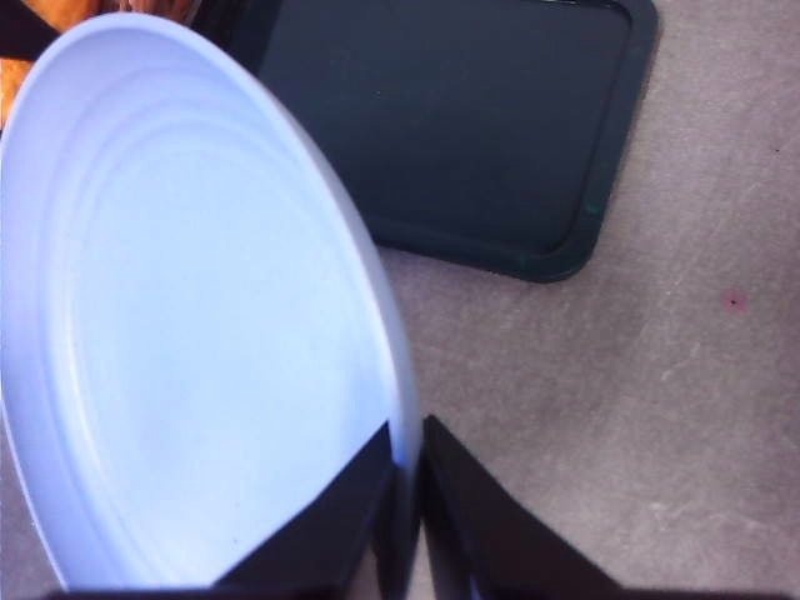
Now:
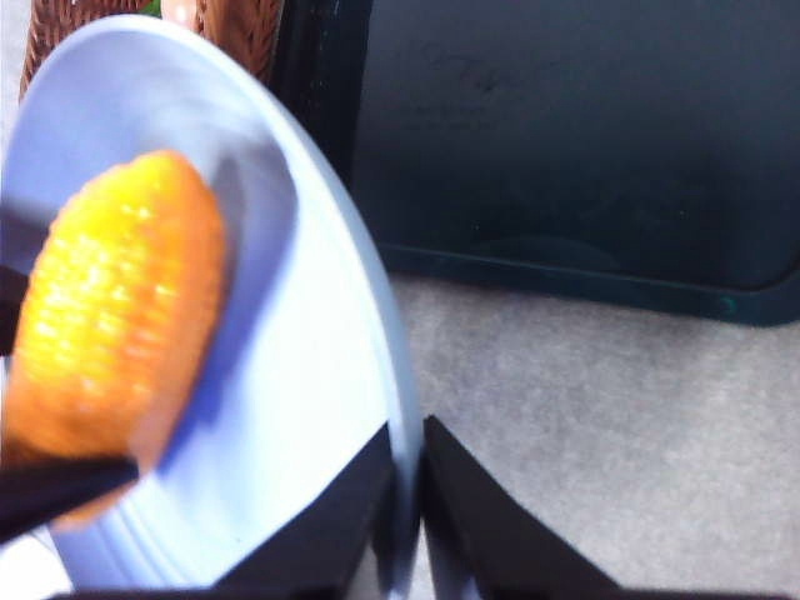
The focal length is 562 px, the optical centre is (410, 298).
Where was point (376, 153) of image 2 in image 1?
hidden
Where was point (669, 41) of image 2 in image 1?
[506, 93]
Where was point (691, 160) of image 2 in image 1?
[510, 171]
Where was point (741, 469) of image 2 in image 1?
[515, 373]
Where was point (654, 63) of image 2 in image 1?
[495, 104]
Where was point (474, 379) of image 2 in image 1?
hidden
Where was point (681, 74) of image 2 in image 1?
[511, 115]
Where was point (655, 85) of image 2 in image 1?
[494, 119]
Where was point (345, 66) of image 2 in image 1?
[258, 48]
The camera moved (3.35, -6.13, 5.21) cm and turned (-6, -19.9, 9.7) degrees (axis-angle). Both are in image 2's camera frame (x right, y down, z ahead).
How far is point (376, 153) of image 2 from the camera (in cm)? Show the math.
Same point in image 1: hidden, so can't triangulate
Depth ≈ 27.3 cm
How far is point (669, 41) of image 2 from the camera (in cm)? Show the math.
Same point in image 1: (506, 93)
Lens distortion: small
Without the rotation = (506, 93) rotated by (6, 19.9, -9.7) degrees = (689, -42)
Parallax in y = -42 - 41 = -83 px
Pixels from centre = -42 - 298 = -340 px
Depth = (focal length * move down - pixels from centre * move ahead) / parallax = (562 * (-6.13) - (-340) * 5.21) / (-83) = (-3445.06 - (-1771.4)) / (-83) = -1673.66 / (-83) = 20.2 cm
